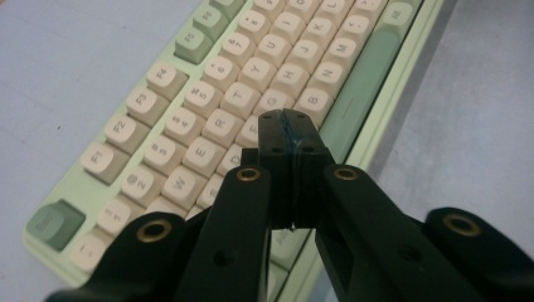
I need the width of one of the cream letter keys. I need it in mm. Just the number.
17
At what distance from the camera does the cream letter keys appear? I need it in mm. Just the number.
146
